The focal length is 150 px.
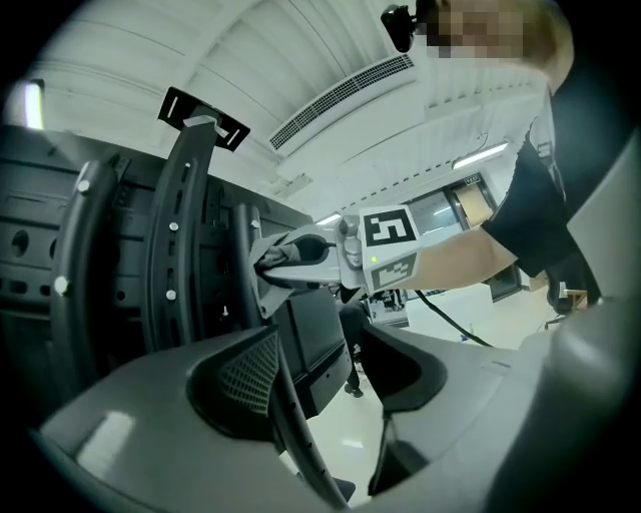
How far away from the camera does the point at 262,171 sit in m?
1.760

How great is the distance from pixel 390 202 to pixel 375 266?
3.706 m

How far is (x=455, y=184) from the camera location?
262.4 centimetres

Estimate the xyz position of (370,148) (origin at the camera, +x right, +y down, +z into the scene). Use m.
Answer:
(0.585, -1.245, 1.533)

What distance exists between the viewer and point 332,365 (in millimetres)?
411

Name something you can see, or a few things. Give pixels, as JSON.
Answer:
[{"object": "thin black strut", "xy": [296, 420]}]

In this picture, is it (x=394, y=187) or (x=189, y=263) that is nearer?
(x=189, y=263)

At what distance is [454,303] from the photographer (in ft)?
7.170

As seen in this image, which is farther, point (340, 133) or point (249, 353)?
point (340, 133)

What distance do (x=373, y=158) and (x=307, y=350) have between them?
252.5 cm

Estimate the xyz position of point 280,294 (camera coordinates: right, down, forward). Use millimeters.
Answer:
(-53, 53, 193)

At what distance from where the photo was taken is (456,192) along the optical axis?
2.625 m

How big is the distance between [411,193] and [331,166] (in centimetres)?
239.3

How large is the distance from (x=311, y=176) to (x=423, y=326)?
10.766ft

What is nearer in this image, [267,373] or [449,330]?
[267,373]

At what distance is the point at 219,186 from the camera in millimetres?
347

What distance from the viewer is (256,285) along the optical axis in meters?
0.177

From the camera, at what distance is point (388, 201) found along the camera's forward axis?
3261 millimetres
